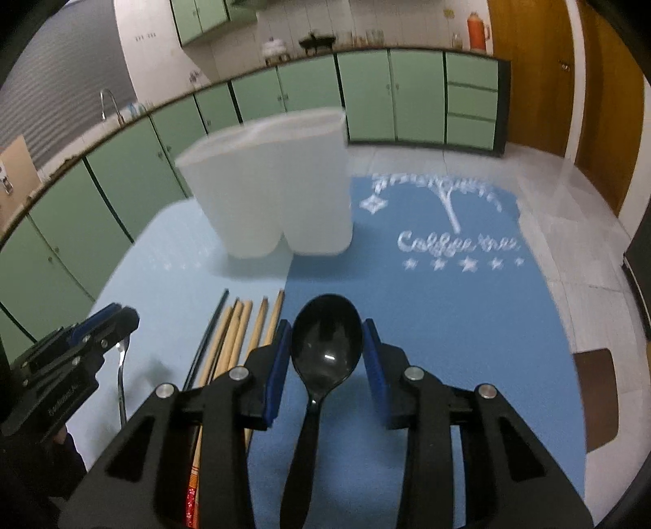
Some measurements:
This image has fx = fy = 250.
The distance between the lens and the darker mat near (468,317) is 17 centimeters.
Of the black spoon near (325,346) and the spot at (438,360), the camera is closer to the black spoon near (325,346).
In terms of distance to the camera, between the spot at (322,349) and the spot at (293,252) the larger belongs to the spot at (293,252).
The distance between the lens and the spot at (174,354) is 19 centimeters.
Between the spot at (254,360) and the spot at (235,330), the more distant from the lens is the spot at (235,330).
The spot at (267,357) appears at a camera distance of 9 centimeters.
